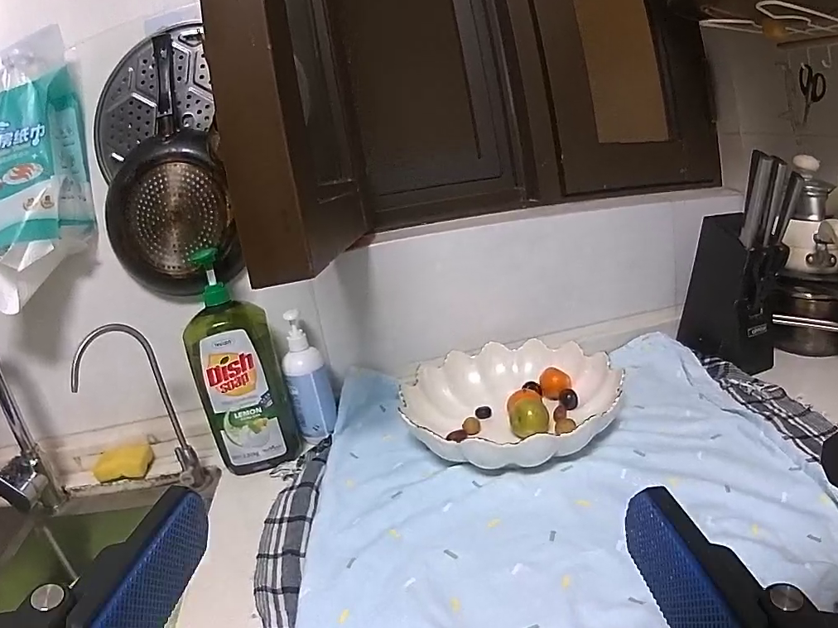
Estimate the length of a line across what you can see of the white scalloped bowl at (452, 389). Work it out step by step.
True size ≈ 27.7 cm
Opposite edges: (400, 410), (621, 399)
Apparent size = √((621 − 400)² + (410 − 399)²) = 221 px
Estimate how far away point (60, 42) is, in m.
0.489
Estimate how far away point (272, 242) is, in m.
0.408
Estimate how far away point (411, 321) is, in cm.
74.6
